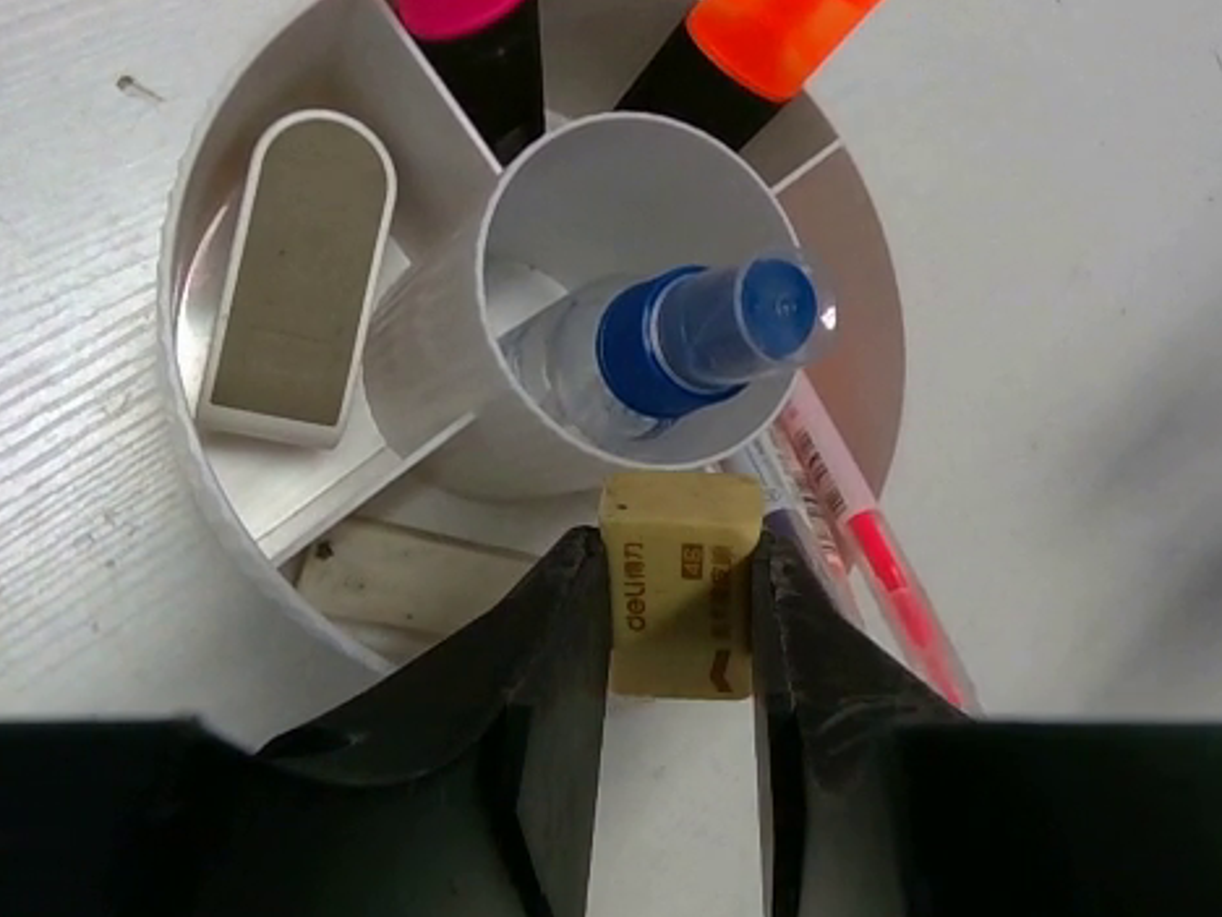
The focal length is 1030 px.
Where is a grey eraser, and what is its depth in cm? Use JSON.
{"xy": [301, 275], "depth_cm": 19.8}
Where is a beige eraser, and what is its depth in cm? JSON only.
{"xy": [680, 583], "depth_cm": 14.1}
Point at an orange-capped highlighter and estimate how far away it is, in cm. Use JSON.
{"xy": [779, 9], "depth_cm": 19.4}
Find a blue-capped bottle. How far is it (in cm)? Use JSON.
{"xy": [688, 333], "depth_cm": 14.8}
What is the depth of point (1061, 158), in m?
0.400
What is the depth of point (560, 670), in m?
0.099
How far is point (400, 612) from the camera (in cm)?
22.3
